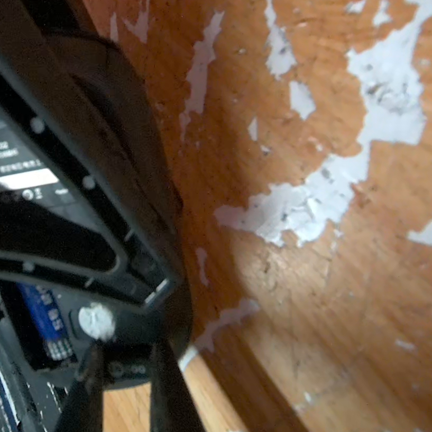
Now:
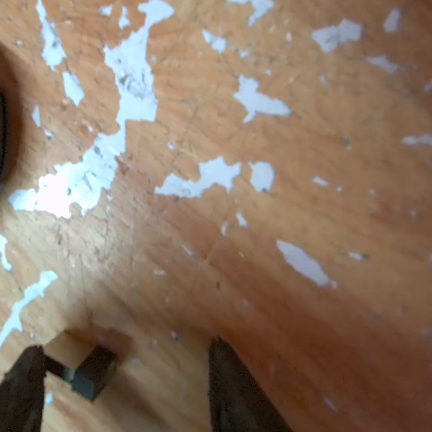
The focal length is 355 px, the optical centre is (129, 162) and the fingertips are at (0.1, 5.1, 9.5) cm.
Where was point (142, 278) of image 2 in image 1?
[376, 344]
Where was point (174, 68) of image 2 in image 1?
out of view
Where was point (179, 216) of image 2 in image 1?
out of view
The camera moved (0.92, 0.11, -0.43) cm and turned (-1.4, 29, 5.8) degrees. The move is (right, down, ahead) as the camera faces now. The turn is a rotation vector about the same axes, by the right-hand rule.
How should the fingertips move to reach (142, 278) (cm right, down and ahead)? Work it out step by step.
In image 1: (376, 344)
Lens distortion: small
Corrected for the turn = (376, 344) rotated by (1.4, -29, -5.8) degrees = (177, 288)
Disparity in x = 177 - 142 = 35 px
Pixels from centre = 177 - 129 = 48 px
Depth = (focal length × move right - pixels from centre × move ahead) / disparity = (355 × 0.92 - 48 × (-0.43)) / 35 = (326.6 - (-20.64)) / 35 = 347.24 / 35 = 9.9 cm
Right of the camera ≈ 0.4 cm
Down from the camera ≈ 3.0 cm
From the fingertips = (right, down, depth) - fingertips = (0.4, 3.0, 9.9) - (0.1, 5.1, 9.5) = (0.3, -2.1, 0.4) cm
Between the fingers? maybe
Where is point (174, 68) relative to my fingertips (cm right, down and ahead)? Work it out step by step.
In image 1: out of view, so can't triangulate
Depth by eye ≈ 9.6 cm
Right of the camera = (x - centre x) × depth / focal length = (174 - 129) × 9.6 / 355 = 1.2 cm
Down from the camera = (y - centre y) × depth / focal length = (68 - 162) × 9.6 / 355 = -2.5 cm
From the fingertips = (right, down, depth) - fingertips = (1.2, -2.5, 9.6) - (0.1, 5.1, 9.5) = (1.1, -7.6, 0.1) cm
Between the fingers? no
